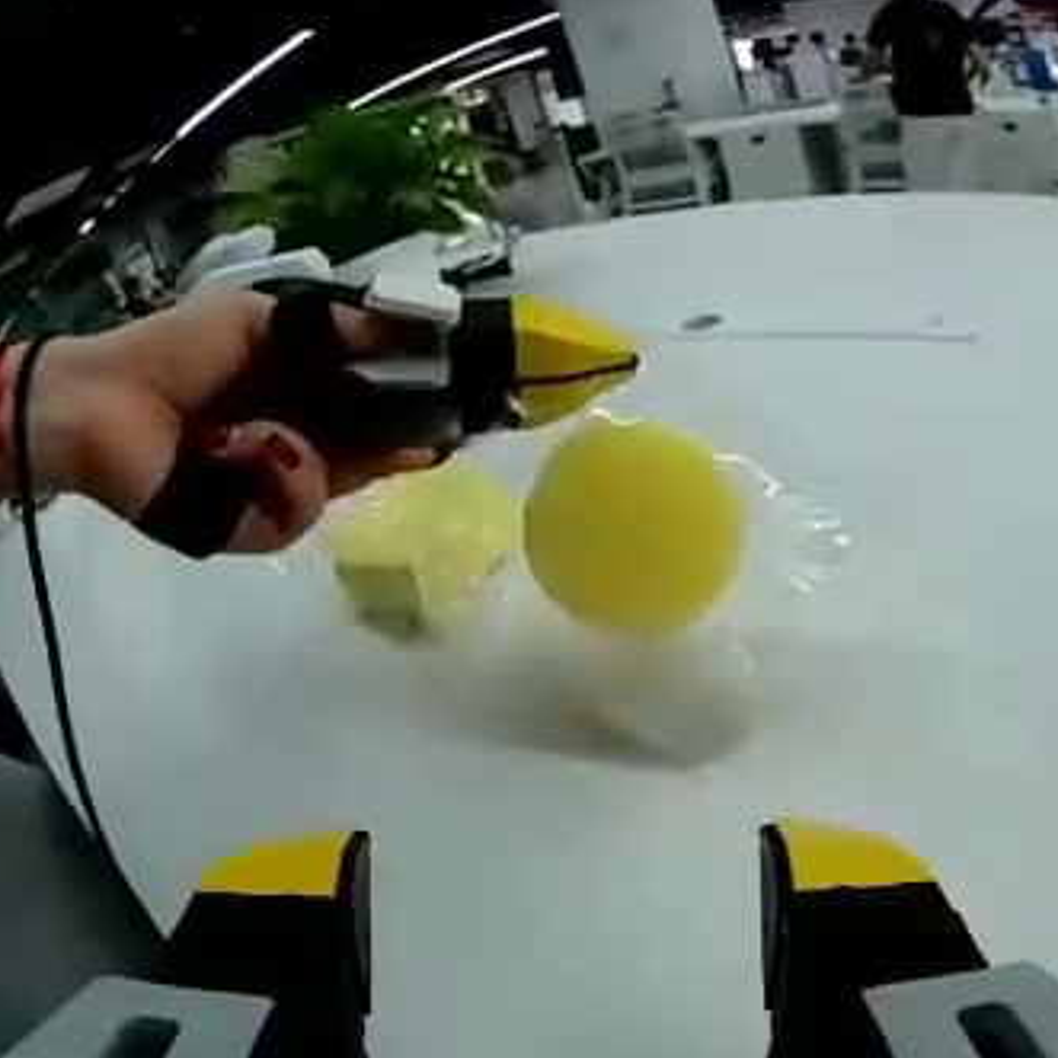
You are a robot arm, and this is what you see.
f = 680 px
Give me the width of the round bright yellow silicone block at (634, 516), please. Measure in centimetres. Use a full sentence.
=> A gripper closing on the round bright yellow silicone block at (634, 516) needs an opening of about 7.5 centimetres.
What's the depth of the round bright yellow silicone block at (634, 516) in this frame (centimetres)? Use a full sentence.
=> The round bright yellow silicone block at (634, 516) sits 22.6 centimetres from the camera.
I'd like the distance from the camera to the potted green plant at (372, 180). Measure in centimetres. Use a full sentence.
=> Relative to the camera, the potted green plant at (372, 180) sits at a depth of 71.5 centimetres.
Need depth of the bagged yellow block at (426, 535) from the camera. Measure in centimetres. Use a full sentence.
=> Looking through the camera, the bagged yellow block at (426, 535) is about 34.2 centimetres away.
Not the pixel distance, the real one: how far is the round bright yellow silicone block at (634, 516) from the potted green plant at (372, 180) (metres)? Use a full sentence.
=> The potted green plant at (372, 180) lies at a distance from the round bright yellow silicone block at (634, 516) of about 0.698 metres.
